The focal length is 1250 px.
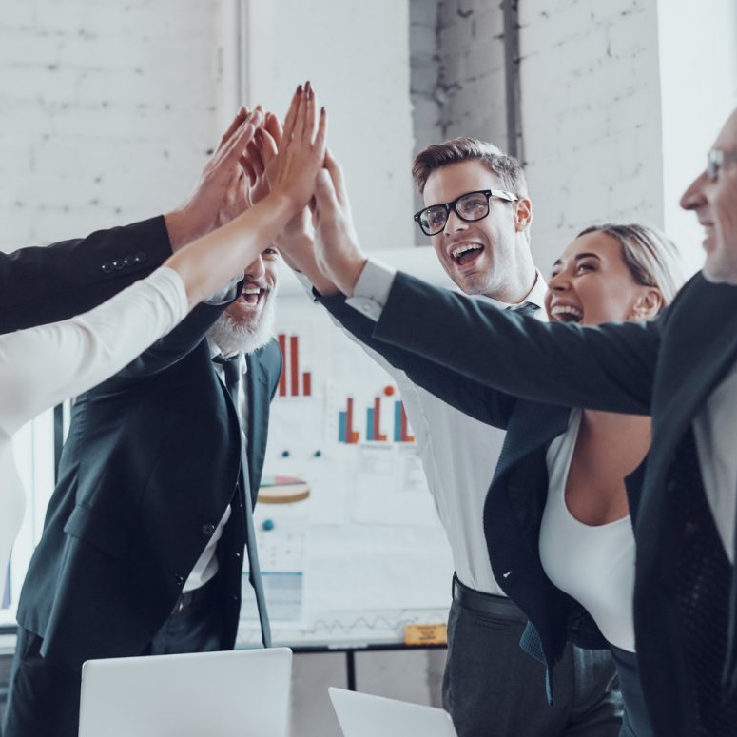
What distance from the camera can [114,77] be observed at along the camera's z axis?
12.4ft

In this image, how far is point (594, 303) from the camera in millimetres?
2138

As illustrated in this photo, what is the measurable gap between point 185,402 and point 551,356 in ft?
3.47

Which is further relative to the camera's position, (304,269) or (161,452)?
(161,452)

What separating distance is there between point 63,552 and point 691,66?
6.31 ft

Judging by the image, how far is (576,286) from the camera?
216cm

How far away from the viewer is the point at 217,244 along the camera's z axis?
5.84 feet

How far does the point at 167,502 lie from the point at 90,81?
5.82 feet

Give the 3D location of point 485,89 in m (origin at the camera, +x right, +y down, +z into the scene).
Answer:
(0.36, -0.86, 3.86)

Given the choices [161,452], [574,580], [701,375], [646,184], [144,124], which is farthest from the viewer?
[144,124]

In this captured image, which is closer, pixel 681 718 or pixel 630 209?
pixel 681 718

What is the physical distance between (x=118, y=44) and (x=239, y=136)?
1.76 meters

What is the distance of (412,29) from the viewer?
4.05 metres

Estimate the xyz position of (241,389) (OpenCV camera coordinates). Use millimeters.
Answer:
(-285, 47, 2798)

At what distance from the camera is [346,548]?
3446mm

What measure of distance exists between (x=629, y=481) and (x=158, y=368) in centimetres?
105

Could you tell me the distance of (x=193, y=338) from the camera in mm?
2315

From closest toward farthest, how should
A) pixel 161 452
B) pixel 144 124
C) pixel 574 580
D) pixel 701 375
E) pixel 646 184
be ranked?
1. pixel 701 375
2. pixel 574 580
3. pixel 161 452
4. pixel 646 184
5. pixel 144 124

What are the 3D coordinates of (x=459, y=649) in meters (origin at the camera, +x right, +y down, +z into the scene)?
(0.17, 0.51, 2.29)

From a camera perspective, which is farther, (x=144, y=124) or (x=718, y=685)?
(x=144, y=124)

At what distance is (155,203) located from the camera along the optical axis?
3791 mm

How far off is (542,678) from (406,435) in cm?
137

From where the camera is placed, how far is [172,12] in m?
3.86
